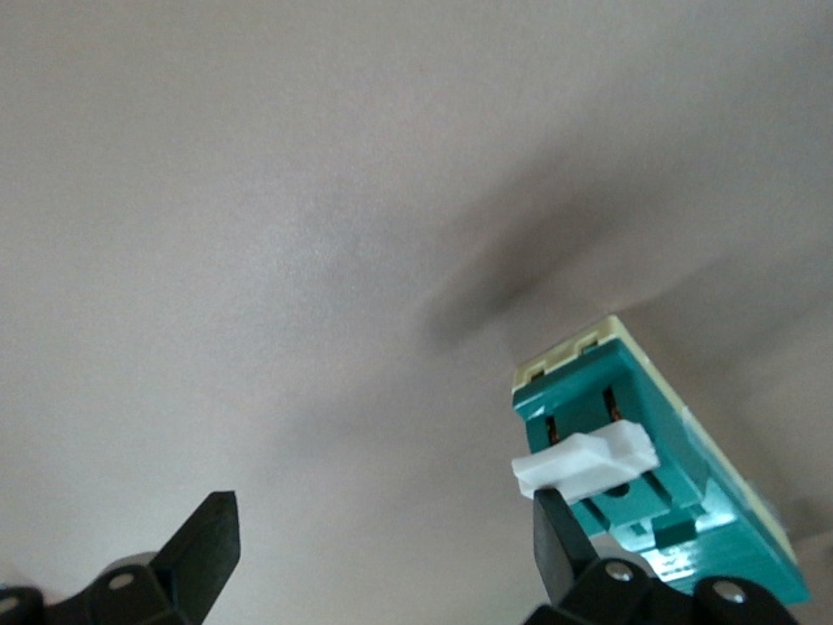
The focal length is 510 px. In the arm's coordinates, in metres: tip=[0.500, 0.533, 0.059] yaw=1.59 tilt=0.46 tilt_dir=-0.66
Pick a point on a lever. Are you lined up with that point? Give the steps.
Lever: pixel (581, 461)
Where the gripper would land: (435, 392)
Error right in the image ≈ 0.058 m
Error up in the image ≈ 0.023 m (measured in the arm's xy plane; from this camera angle, the point appears below the landing spot)
Image right, in the arm's axes = (cos(yaw), sin(yaw)) = (cos(1.59), sin(1.59)) = (-0.019, 1.000)
Image up, in the arm's axes = (-sin(yaw), cos(yaw)) = (-1.000, -0.019)
Move = error right × image right + error up × image up = 0.058 × (-0.019, 1.000) + 0.023 × (-1.000, -0.019) = (-0.024, 0.058) m
Target = tip + move = (0.500, 0.533) + (-0.024, 0.058) = (0.476, 0.591) m
Distance to move = √((-0.024)² + 0.058²) = 0.063 m
Lined up (within 0.02 m)? 0.063 ≥ 0.02, so no
